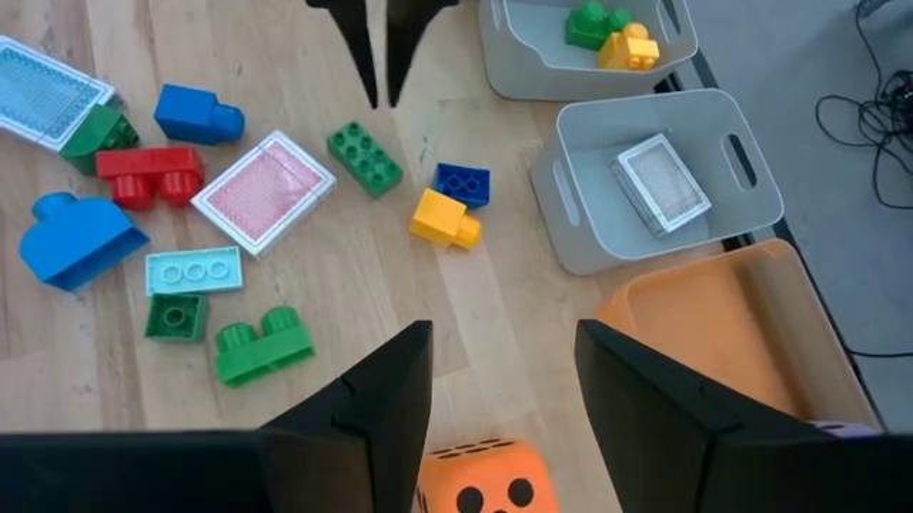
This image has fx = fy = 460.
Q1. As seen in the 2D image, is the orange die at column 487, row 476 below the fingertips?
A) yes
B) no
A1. A) yes

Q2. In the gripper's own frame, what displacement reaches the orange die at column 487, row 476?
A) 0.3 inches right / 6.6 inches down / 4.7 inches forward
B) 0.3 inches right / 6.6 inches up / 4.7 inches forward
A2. A) 0.3 inches right / 6.6 inches down / 4.7 inches forward

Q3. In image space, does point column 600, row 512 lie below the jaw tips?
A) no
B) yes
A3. B) yes

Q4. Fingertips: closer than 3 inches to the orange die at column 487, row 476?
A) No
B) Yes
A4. A) No

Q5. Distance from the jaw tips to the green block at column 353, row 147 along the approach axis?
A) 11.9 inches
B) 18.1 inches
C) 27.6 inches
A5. A) 11.9 inches

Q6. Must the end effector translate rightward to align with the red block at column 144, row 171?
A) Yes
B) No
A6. B) No

